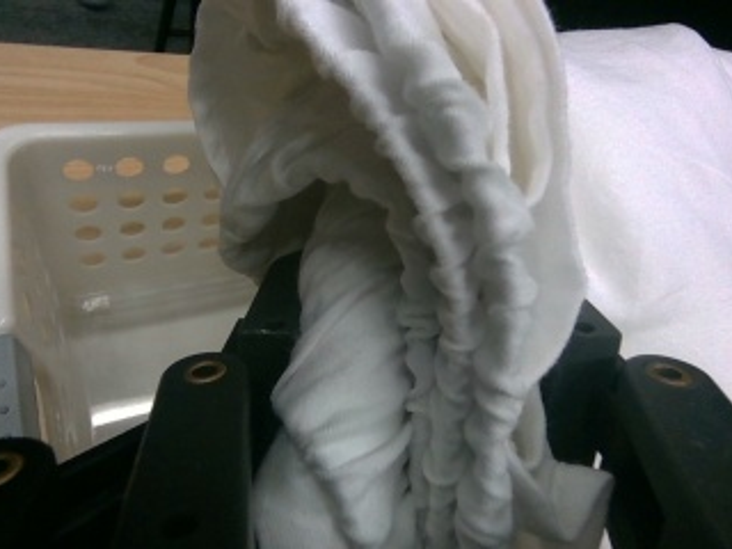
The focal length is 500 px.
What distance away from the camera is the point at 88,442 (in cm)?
17.4

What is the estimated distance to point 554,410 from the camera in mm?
76

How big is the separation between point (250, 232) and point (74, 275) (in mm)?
131

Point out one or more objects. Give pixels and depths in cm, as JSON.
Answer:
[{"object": "cloth", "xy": [415, 344], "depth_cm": 7.3}]

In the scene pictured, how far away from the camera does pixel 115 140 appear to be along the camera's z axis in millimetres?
152

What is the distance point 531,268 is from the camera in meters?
0.066

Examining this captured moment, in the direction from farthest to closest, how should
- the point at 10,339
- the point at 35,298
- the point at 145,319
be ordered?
1. the point at 145,319
2. the point at 35,298
3. the point at 10,339

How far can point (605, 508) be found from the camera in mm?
67

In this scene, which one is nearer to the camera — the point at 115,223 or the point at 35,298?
the point at 35,298

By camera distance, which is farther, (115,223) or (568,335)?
(115,223)

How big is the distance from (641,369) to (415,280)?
0.117ft

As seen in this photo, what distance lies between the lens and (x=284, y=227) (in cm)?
9.6

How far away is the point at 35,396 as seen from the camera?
0.374 ft

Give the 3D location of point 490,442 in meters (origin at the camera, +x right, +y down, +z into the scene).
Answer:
(0.016, 0.022, 0.065)

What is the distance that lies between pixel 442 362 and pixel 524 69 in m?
0.040

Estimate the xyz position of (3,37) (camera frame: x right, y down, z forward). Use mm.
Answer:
(-787, -514, 1063)

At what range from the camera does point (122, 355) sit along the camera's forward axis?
196 mm
